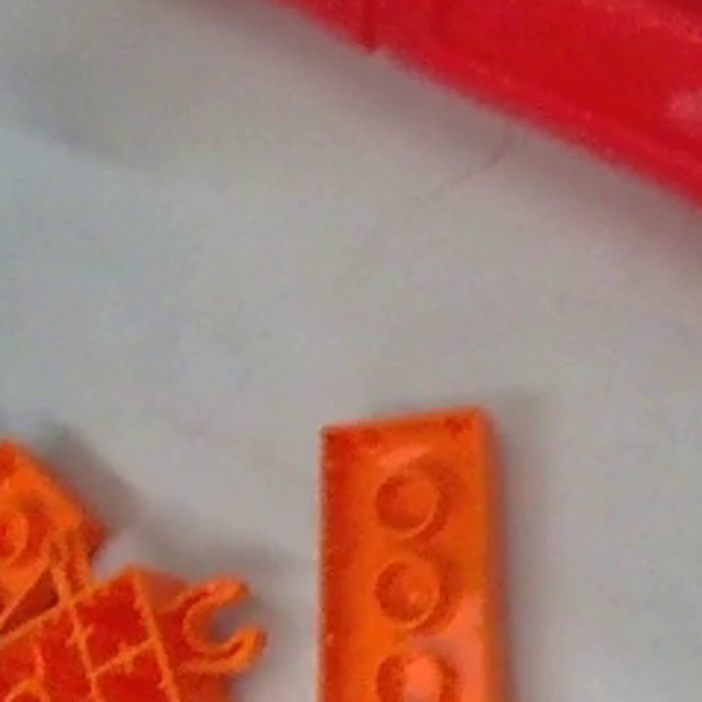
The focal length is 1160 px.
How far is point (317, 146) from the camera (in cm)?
25.7
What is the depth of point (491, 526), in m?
0.20
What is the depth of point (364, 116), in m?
0.25
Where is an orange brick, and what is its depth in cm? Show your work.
Location: (411, 688)
Edges: (322, 594), (499, 594)
Size in the image = 499 − 322 = 177 px
Real size ≈ 3.2 cm
Distance from the camera = focal length × real size ÷ size in the image = 1160 × 3.2 ÷ 177 = 21.0 cm
